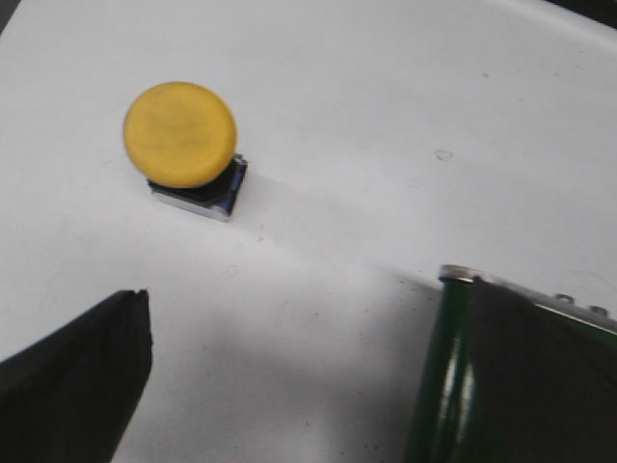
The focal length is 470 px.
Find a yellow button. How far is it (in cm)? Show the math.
Pixel: (178, 125)
Opposite edges: (123, 135), (235, 135)
Apparent span = 235 − 123 = 112 px
Real span ≈ 3.7 cm
Depth = focal length × real span / apparent span = 470 × 3.7 / 112 = 15.5 cm
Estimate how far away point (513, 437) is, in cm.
8.7
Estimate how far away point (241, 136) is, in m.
0.243
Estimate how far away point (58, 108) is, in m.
0.235
